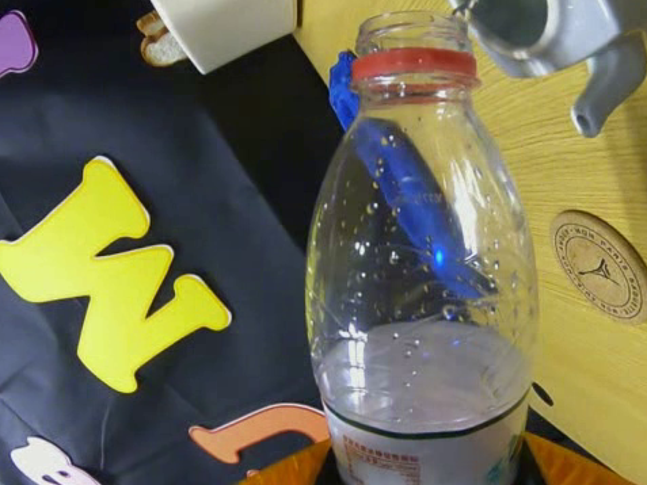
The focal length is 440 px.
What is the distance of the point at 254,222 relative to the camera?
2.055 ft

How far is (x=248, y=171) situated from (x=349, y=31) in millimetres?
272

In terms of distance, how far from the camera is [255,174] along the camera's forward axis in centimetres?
62.1

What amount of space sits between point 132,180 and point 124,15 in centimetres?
30.2

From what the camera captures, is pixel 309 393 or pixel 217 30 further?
pixel 309 393

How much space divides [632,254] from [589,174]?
6.8 centimetres

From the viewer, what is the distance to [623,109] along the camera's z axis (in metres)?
0.17

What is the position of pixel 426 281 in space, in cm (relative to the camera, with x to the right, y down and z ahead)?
(2.1, 0.9, 8.7)

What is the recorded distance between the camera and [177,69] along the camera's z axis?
0.60 meters

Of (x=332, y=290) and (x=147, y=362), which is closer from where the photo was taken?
(x=332, y=290)

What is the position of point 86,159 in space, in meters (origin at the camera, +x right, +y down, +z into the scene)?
(-0.379, -0.147, 0.595)

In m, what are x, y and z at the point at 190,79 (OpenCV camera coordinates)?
(-0.215, -0.277, 0.599)

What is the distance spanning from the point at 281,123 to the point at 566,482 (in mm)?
613

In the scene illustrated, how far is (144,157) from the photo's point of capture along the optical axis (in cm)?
60.4

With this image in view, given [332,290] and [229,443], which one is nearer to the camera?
[332,290]

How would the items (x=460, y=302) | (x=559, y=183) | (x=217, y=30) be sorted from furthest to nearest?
(x=217, y=30), (x=559, y=183), (x=460, y=302)

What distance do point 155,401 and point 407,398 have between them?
68.7 cm

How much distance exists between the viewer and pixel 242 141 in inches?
24.24

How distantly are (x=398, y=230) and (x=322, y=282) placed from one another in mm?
23

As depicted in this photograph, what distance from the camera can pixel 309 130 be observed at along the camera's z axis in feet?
2.06

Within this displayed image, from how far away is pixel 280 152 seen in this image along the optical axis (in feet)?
2.04

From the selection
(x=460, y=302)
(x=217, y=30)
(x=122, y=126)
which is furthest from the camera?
(x=122, y=126)

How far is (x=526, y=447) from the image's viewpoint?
112 mm
